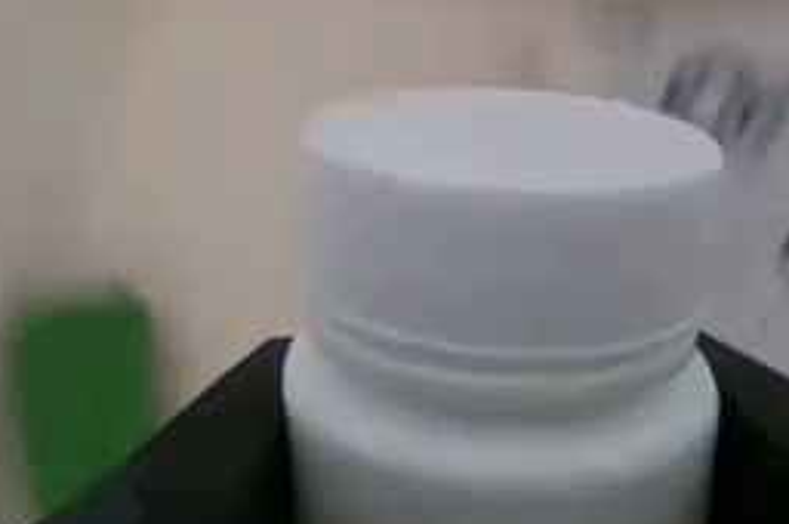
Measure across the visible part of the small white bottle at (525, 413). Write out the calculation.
Real size ≈ 3.6 cm
Opposite edges: (290, 411), (716, 416)
Apparent size = √((716 − 290)² + (416 − 411)²) = 426 px
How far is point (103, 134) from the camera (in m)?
0.318
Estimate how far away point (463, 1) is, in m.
0.303
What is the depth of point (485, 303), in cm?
7.5
